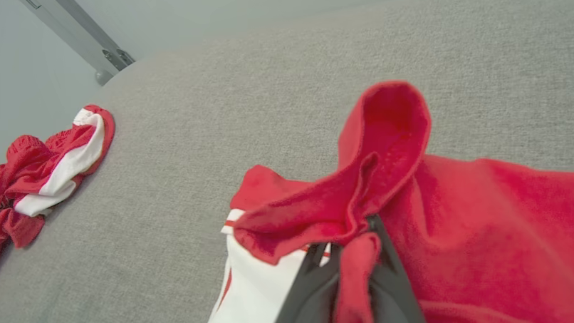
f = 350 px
> Is pixel [160, 9] in excess of 500 mm from the lens?
yes
> What's the range from the camera to pixel [164, 127]? Answer in millimeters.
378 mm
> Tell which is farther away: pixel [498, 16] or pixel [543, 103].
pixel [498, 16]
> Checking: how far is pixel [338, 84] from my camera right now? Answer in millimeters.
287 mm
> Who is nearer to the camera, pixel [210, 70] or pixel [493, 116]?
pixel [493, 116]
